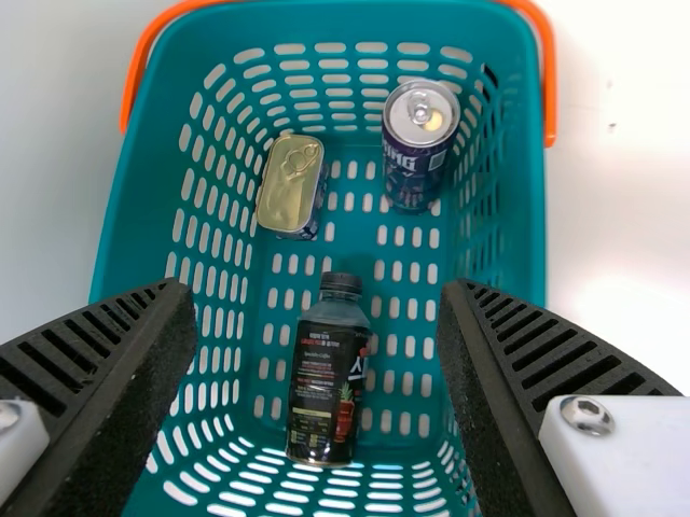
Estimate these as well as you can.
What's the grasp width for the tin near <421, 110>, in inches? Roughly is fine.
around 2 inches

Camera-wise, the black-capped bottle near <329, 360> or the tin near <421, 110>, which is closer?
the tin

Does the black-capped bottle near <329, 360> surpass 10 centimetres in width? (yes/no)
no

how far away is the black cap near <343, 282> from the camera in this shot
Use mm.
around 380 millimetres

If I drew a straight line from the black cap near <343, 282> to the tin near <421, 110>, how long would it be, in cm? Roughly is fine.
around 16 centimetres

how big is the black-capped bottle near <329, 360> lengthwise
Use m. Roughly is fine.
around 0.16 metres

